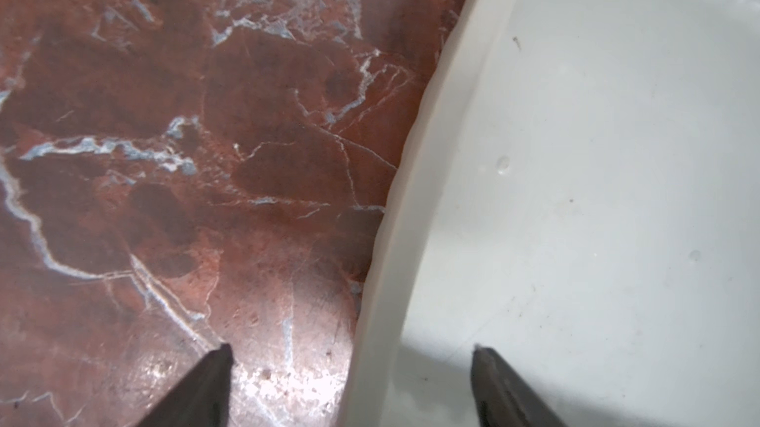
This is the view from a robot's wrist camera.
how far is the storage box at x=416, y=193 away from the gripper tips
(Unit: cm) 5.5 centimeters
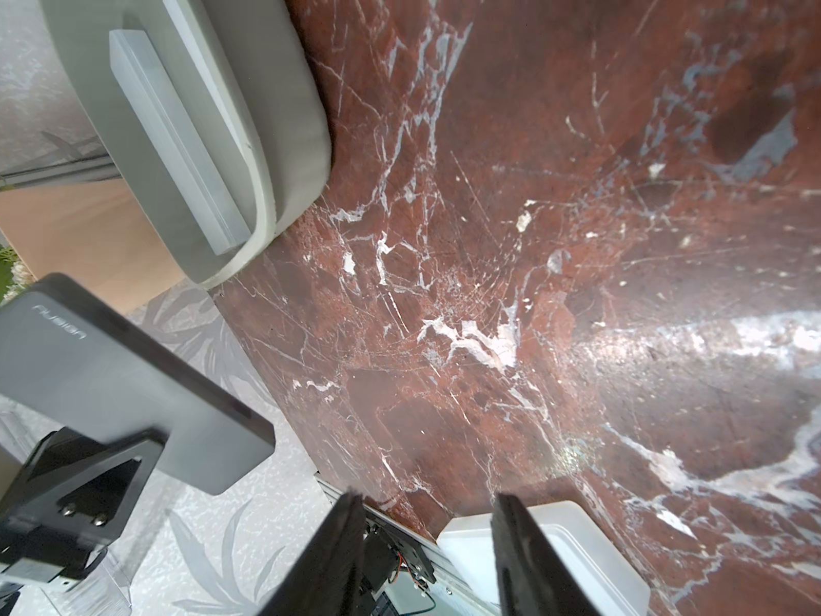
how far is the pale pencil case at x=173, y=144 away from the gripper tips
(Unit: cm) 39.5 centimeters
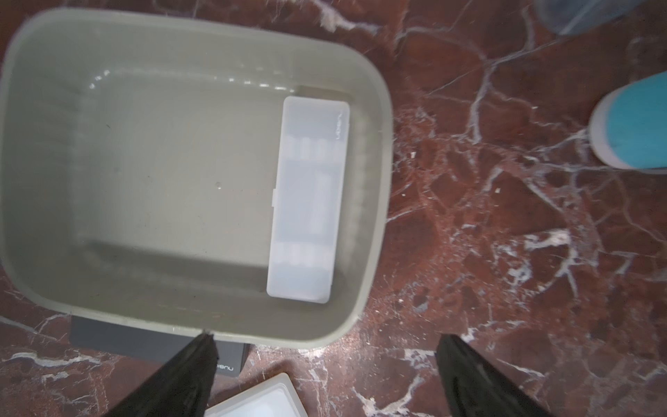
how far is the translucent white pencil case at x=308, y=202 away from the gripper tips
(Unit: cm) 16.1 centimeters
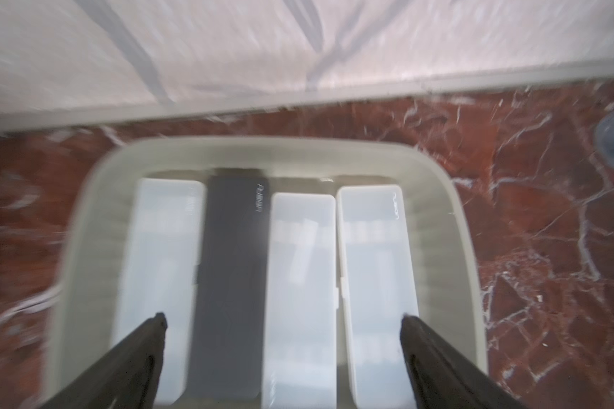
how far is the frosted white pencil case at x=162, y=258 away from the gripper tips
(Unit: cm) 18.9 centimeters
